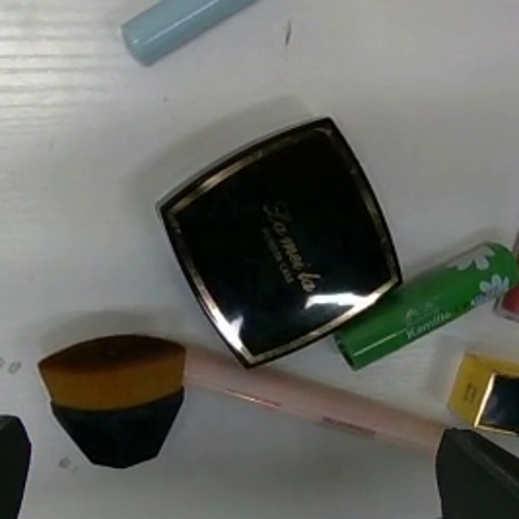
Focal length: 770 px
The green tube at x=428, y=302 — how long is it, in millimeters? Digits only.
70

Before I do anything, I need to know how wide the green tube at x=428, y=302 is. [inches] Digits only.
0.7

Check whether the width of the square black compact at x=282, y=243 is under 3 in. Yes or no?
Yes

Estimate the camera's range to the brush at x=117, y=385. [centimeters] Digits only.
24.0

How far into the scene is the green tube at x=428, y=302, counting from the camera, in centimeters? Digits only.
26.3

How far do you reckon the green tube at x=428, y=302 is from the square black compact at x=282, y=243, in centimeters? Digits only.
5.7

